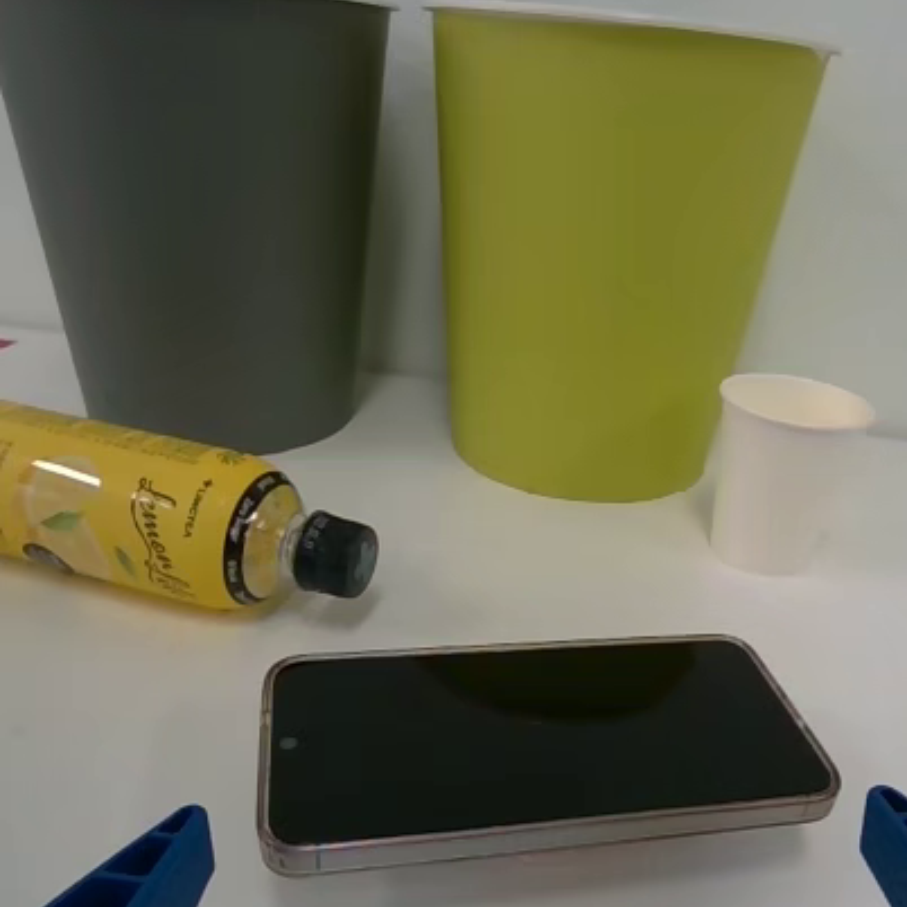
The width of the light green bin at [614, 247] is 168 millimeters.
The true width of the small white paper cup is 61 millimeters.
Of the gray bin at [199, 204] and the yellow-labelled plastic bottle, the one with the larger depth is the gray bin.
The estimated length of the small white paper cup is 100 millimeters.
